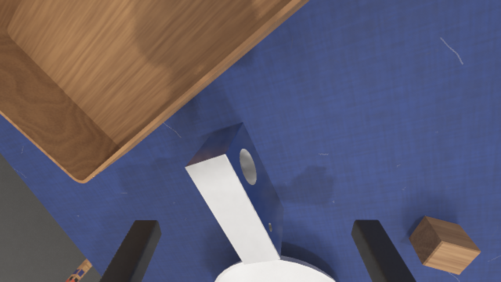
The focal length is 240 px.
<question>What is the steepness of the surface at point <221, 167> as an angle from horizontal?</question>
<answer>0 deg</answer>
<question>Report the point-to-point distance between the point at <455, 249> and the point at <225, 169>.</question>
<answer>6 inches</answer>
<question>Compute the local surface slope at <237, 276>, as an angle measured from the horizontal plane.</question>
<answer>32 deg</answer>
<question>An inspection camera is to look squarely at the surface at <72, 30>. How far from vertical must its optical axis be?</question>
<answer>0 deg</answer>
